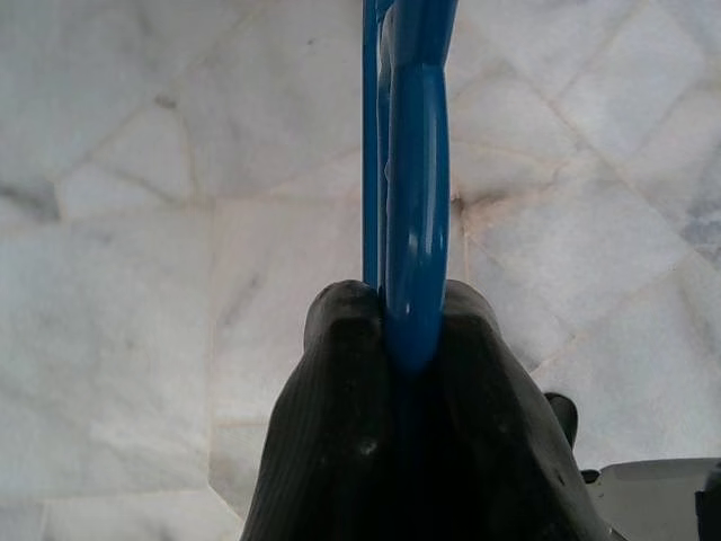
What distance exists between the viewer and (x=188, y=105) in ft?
2.231

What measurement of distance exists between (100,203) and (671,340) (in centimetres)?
85.5

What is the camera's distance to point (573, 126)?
2.272ft

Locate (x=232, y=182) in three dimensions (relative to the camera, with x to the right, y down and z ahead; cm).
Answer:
(-19.4, -13.0, 66.9)

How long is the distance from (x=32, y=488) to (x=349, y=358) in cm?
77.7

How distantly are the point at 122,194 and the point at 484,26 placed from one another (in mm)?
609

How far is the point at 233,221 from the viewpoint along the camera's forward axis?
2.174ft

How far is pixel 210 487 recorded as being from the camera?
628 millimetres

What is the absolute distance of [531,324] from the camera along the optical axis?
0.648m

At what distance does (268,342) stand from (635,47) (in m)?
0.730

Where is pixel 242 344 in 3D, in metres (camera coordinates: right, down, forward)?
(-0.173, 0.104, 0.647)

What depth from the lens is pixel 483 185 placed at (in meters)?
0.672

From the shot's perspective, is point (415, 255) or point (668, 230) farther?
point (668, 230)

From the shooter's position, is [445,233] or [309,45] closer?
[445,233]

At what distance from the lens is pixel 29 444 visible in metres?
0.630

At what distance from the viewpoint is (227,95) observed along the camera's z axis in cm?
68.2

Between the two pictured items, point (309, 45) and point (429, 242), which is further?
point (309, 45)

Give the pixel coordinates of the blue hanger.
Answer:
(409, 170)
